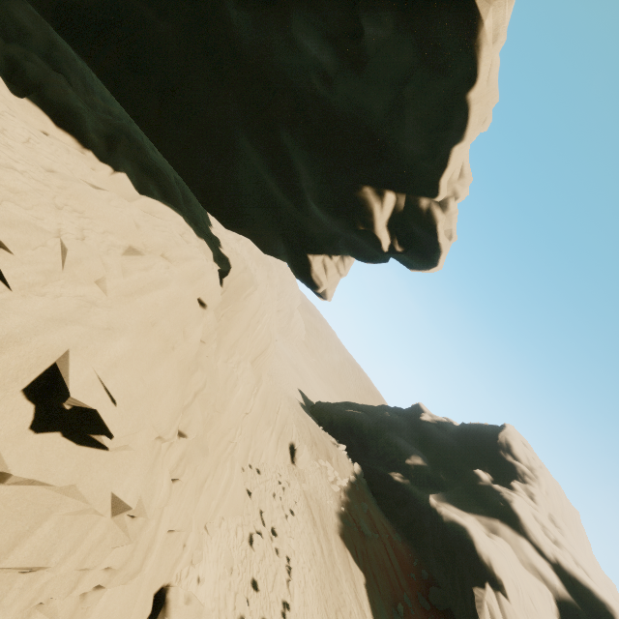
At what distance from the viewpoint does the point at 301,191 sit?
33.3 feet

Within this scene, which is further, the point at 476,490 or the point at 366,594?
the point at 476,490

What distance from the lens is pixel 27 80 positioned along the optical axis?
25.1 ft

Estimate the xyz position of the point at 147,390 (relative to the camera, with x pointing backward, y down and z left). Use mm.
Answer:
(-5434, 1418, 2844)

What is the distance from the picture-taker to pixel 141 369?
217 inches

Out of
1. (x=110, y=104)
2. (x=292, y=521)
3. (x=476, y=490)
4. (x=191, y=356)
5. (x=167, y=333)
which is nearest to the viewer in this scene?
(x=167, y=333)

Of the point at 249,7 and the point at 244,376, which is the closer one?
the point at 249,7

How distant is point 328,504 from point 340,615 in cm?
782

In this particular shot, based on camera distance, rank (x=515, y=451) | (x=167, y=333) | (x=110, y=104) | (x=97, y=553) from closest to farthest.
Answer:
(x=97, y=553)
(x=167, y=333)
(x=110, y=104)
(x=515, y=451)

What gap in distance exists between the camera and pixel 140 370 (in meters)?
5.45

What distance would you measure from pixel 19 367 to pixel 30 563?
2.58 meters

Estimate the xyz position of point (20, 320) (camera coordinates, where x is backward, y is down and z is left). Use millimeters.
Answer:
(-3615, 130, 3372)

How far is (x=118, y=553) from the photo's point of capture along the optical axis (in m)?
5.65

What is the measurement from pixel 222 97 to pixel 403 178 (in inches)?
220

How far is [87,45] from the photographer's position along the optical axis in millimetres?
8078

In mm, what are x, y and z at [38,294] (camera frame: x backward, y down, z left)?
(-4090, -198, 3585)

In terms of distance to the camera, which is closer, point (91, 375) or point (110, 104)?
point (91, 375)

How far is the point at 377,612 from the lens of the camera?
57.8ft

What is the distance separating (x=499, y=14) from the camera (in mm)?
5363

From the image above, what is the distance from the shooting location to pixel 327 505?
23.0 meters

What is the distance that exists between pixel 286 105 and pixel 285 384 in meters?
37.3

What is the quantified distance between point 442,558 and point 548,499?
19.5 m

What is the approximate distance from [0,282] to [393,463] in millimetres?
37608
